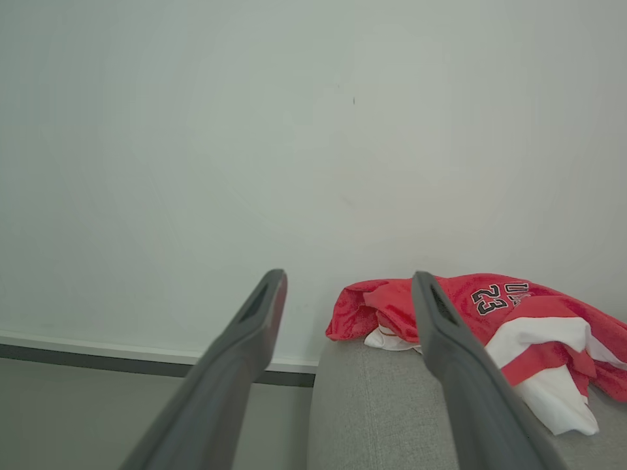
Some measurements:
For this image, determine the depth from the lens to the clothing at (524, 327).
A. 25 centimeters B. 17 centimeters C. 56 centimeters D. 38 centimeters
A

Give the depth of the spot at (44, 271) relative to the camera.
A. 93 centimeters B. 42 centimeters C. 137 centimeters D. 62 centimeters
D

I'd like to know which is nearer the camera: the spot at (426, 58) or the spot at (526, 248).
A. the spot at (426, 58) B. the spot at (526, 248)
A

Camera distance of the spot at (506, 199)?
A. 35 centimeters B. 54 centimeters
B

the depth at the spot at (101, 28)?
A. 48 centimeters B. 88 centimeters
A

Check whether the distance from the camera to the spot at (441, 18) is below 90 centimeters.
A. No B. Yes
B

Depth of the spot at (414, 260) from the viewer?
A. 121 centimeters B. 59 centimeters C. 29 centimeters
B

